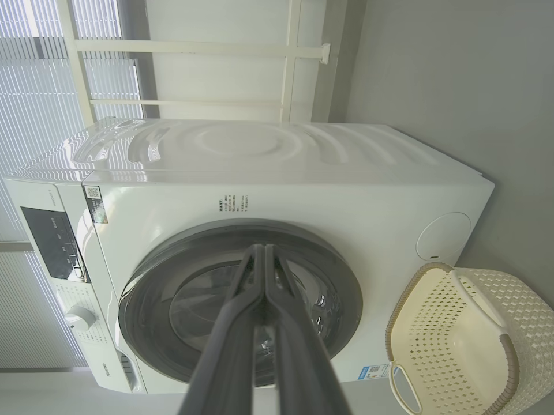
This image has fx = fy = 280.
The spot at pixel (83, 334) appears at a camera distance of 0.562 m.
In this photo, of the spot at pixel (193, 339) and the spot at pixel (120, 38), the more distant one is the spot at pixel (120, 38).
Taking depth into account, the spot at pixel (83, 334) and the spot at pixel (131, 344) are 0.134 m apart.
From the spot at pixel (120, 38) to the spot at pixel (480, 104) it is 1.308 m.
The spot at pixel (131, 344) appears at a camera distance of 0.526 m.
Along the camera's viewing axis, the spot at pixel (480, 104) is 0.589 m out.
